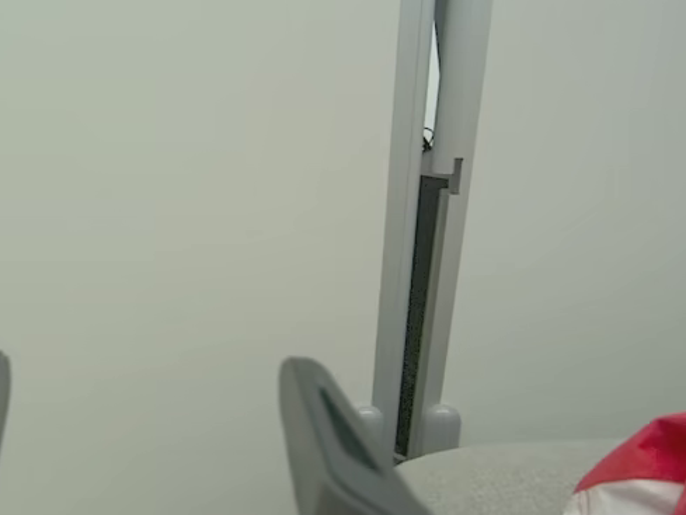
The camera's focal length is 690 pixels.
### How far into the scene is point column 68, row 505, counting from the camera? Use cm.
Somewhere near 71.8 centimetres.

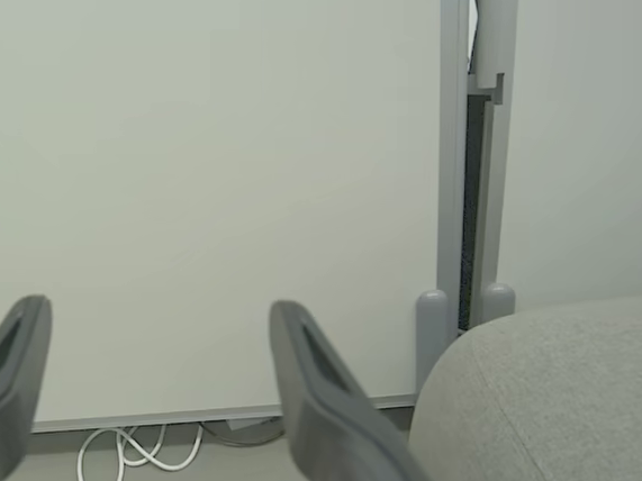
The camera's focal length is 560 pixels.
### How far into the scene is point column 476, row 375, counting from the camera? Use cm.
Somewhere near 45.1 centimetres.

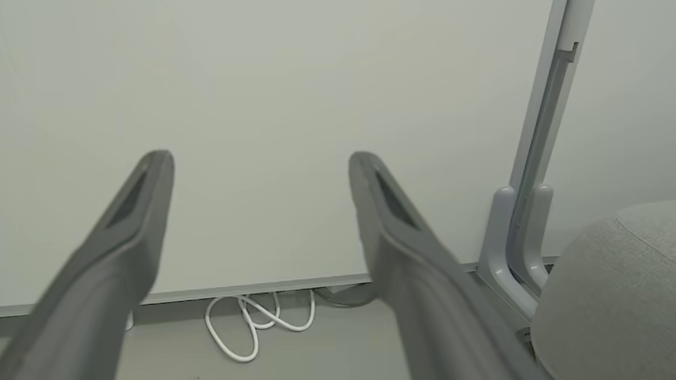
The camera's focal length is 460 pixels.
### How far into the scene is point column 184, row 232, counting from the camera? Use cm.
Somewhere near 72.9 centimetres.

